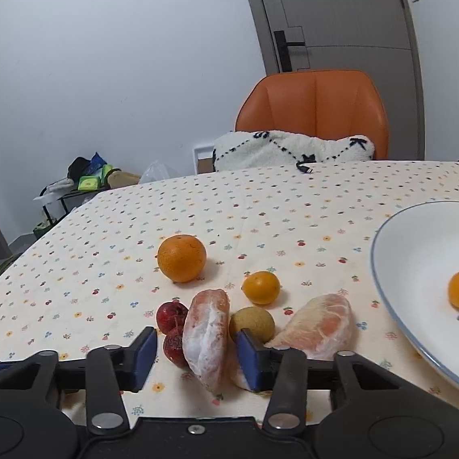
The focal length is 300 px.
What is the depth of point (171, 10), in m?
1.213
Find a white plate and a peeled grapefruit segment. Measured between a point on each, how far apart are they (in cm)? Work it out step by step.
White plate: at (389, 253), depth ≈ 17.6 cm
Peeled grapefruit segment: at (208, 334), depth ≈ 15.7 cm
Offset in the image plane ≈ 13.3 cm
Depth offset = 17.6 − 15.7 = 1.9 cm
Distance = √(offset in the image plane² + depth offset²) = √(13.3² + 1.9²) = 13.4 cm
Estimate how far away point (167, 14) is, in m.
1.232
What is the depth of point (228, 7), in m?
1.151
